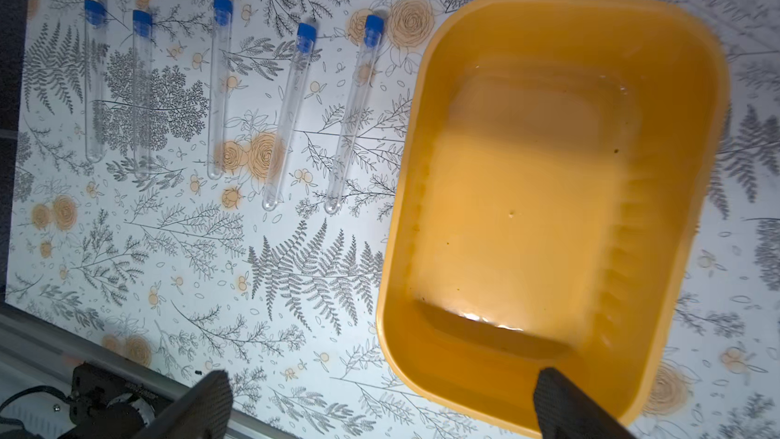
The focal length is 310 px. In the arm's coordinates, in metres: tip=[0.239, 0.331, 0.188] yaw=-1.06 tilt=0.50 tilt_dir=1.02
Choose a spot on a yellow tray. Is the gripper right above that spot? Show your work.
Yellow tray: at (571, 92)
Spot straight below the gripper: (434, 267)
Offset right in the image ≈ 0.100 m
Offset up in the image ≈ 0.129 m
Image right, in the arm's axes = (cos(yaw), sin(yaw)) = (cos(-1.06), sin(-1.06)) = (0.489, -0.872)
Image up, in the arm's axes = (-sin(yaw), cos(yaw)) = (0.872, 0.489)
Move = offset right * image right + offset up * image up = 0.100 * (0.489, -0.872) + 0.129 * (0.872, 0.489) = (0.161, -0.024) m
New position = tip + move = (0.239, 0.331) + (0.161, -0.024) = (0.400, 0.307) m
Distance to move = sqrt(0.161^2 + (-0.024)^2) = 0.163 m
Lined up (within 0.02 m)? 0.163 >= 0.02, so no
